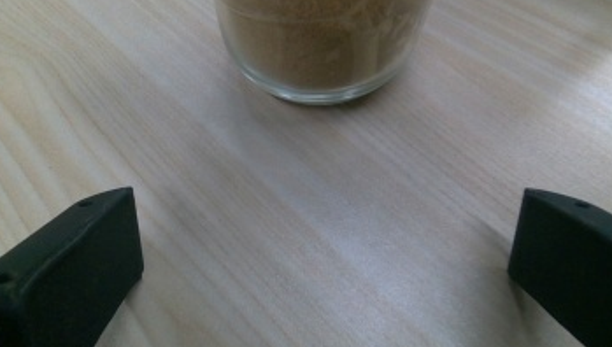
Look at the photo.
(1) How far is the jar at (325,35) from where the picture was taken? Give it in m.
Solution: 0.066 m
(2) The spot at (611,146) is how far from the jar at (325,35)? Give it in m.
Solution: 0.073 m
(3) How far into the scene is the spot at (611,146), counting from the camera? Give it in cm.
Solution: 9.0 cm
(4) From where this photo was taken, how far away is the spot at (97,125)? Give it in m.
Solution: 0.087 m
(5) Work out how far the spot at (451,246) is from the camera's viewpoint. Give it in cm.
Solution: 7.7 cm
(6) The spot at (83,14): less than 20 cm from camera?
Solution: yes
